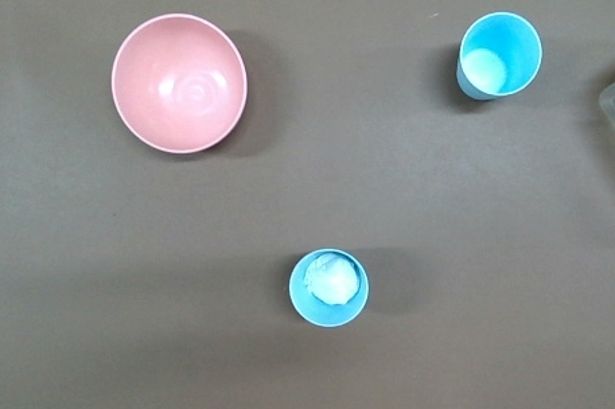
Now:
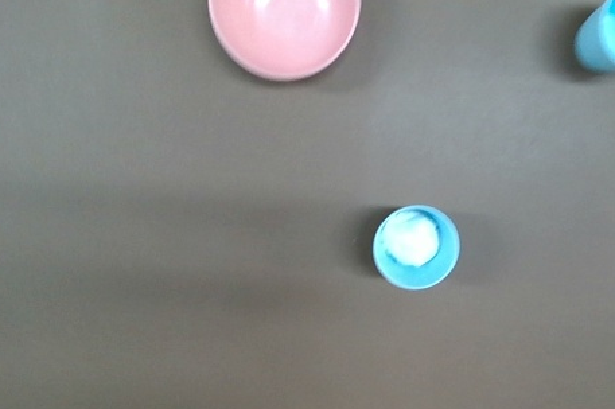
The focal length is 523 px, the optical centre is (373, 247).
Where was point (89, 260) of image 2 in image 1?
[43, 342]
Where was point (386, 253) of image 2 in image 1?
[313, 296]
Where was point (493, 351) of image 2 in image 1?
[434, 375]
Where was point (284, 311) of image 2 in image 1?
[230, 365]
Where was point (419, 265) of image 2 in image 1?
[344, 303]
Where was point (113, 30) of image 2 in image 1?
[40, 132]
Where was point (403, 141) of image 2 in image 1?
[314, 191]
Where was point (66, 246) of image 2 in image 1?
[21, 333]
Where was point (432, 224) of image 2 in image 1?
[349, 263]
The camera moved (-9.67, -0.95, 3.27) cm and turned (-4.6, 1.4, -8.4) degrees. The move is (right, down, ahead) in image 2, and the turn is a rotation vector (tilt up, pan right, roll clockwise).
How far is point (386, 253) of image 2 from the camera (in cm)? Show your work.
Match in image 1: (313, 296)
Lens distortion: small
Corrected for the turn = (313, 296) rotated by (4.6, -1.4, 8.4) degrees = (297, 244)
Disparity in x = 297 - 386 = -89 px
Pixels from centre = 297 - 373 = -76 px
Depth = (focal length · move right - pixels from centre · move ahead) / disparity = (523 · (-9.67) - (-76) · 3.27) / (-89) = (-5057.41 - (-248.52)) / (-89) = -4808.89 / (-89) = 54.0 cm
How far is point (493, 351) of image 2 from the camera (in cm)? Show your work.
Match in image 1: (434, 375)
Lens distortion: small
Corrected for the turn = (434, 375) rotated by (4.6, -1.4, 8.4) degrees = (404, 338)
Disparity in x = 404 - 493 = -89 px
Pixels from centre = 404 - 373 = 31 px
Depth = (focal length · move right - pixels from centre · move ahead) / disparity = (523 · (-9.67) - 31 · 3.27) / (-89) = (-5057.41 - 101.37) / (-89) = -5158.78 / (-89) = 58.0 cm
